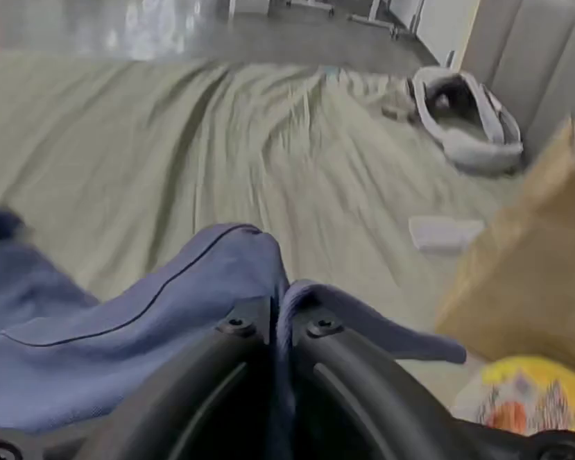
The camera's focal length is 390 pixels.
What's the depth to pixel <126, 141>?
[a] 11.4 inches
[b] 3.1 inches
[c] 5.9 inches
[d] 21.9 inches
d
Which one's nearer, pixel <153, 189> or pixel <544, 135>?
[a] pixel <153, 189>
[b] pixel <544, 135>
a
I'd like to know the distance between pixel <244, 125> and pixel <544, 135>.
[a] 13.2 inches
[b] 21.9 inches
b
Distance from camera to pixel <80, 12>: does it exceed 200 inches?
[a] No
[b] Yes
a
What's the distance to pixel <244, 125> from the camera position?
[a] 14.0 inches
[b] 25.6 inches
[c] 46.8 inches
b
